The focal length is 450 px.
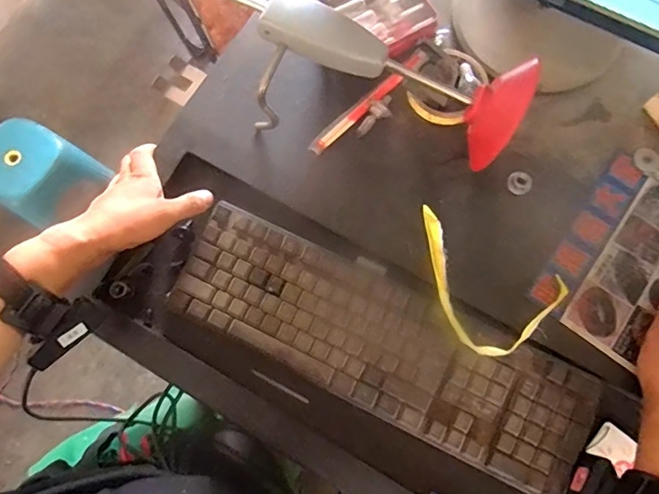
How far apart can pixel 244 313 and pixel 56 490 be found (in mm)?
217

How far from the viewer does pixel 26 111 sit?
5.074 feet

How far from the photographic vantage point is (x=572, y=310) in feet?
1.48

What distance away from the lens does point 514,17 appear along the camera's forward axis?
0.54m

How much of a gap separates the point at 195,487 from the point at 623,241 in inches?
19.21

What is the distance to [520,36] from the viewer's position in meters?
0.53

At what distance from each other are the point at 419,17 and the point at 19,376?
1469 millimetres

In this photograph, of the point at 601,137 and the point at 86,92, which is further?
the point at 86,92

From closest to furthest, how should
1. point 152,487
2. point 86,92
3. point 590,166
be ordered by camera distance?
point 152,487, point 590,166, point 86,92

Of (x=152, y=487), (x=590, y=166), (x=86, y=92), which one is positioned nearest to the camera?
(x=152, y=487)

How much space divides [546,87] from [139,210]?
0.46 metres

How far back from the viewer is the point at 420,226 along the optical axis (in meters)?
0.47

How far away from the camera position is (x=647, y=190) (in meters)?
0.48

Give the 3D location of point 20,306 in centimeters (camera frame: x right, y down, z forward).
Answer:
(-24.6, 4.7, 36.3)

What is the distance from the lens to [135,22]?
64.73 inches

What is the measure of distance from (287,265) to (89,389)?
121.0 centimetres

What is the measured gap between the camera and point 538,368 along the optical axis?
1.433 feet

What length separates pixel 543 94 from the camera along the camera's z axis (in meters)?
0.51

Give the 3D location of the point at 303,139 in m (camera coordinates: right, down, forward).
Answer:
(-0.029, -0.119, 0.502)

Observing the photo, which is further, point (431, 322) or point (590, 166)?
point (590, 166)

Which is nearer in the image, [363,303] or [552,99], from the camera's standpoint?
[363,303]

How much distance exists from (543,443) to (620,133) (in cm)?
34.3

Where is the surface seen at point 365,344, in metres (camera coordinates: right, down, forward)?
(0.036, 0.096, 0.450)
